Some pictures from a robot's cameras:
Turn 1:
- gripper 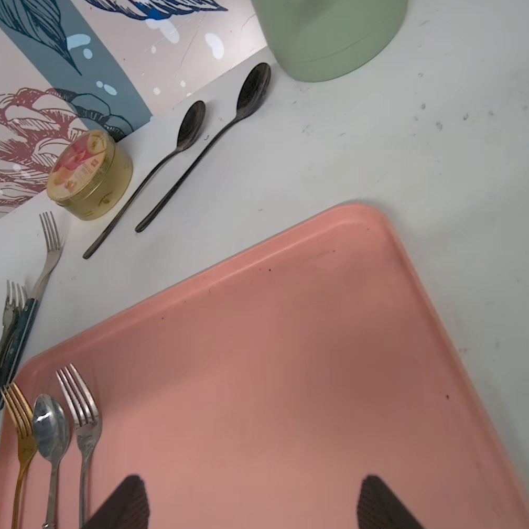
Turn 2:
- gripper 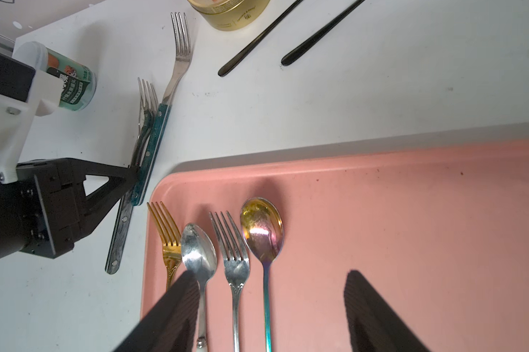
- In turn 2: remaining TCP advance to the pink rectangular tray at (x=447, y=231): 6.9 cm
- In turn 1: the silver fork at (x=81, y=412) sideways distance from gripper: 14.7 cm to the left
